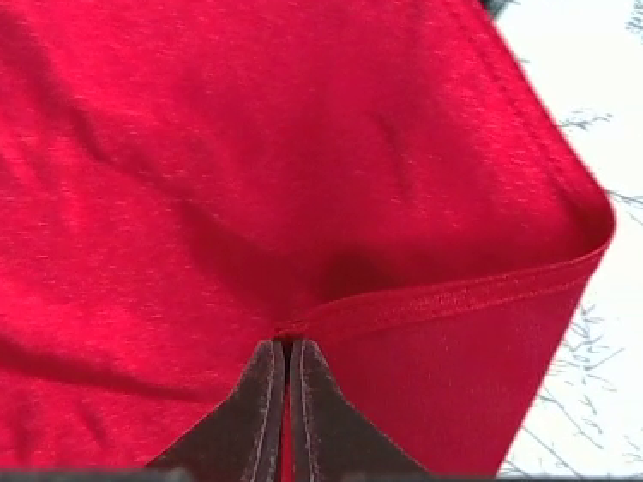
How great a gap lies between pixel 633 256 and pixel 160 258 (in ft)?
0.43

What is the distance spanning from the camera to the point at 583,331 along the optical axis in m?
0.19

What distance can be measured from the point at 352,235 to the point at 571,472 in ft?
0.30

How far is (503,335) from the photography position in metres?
0.18

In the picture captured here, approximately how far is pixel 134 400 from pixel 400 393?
79 mm

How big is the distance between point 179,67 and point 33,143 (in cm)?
4.9

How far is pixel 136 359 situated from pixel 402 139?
10.0cm

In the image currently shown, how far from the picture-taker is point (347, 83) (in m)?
0.18

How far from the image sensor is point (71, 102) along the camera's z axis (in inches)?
7.46

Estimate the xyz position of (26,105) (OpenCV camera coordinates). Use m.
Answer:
(-0.085, -0.039, 0.191)

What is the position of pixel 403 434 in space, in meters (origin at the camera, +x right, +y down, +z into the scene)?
(0.023, 0.055, 0.189)

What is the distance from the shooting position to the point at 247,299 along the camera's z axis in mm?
194

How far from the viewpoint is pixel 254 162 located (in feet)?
0.62

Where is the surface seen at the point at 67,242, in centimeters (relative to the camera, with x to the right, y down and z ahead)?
(-7.5, 0.0, 19.5)

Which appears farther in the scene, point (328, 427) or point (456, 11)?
point (456, 11)

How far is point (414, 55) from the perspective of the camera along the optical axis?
177 mm

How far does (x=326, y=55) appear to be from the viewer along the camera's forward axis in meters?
0.18

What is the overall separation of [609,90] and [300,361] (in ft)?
0.37

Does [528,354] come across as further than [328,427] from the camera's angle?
Yes

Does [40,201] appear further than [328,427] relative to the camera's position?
Yes

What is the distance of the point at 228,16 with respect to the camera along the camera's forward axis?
184 mm
